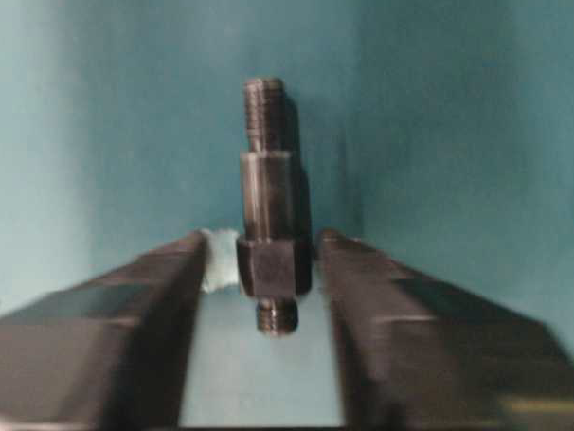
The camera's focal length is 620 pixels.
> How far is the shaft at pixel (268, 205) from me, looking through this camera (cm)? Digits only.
16.8
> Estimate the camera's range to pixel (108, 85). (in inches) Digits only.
6.3
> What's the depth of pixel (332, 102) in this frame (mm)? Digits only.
163
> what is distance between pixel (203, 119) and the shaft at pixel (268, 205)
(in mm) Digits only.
29
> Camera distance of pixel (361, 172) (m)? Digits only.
0.168
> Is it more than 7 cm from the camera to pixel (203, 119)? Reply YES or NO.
YES
